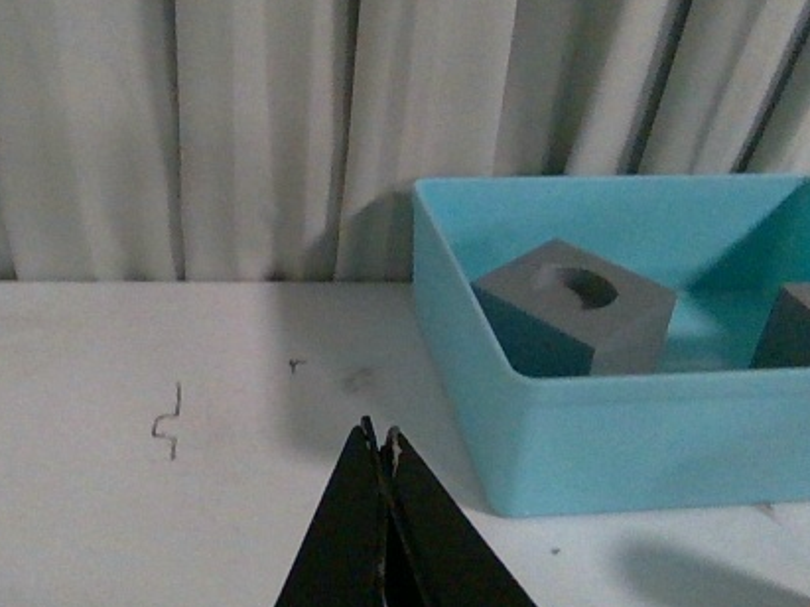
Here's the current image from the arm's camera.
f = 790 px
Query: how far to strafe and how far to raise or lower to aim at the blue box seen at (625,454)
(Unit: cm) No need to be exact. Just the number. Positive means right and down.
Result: [17, 22]
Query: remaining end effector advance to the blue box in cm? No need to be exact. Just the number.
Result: 22
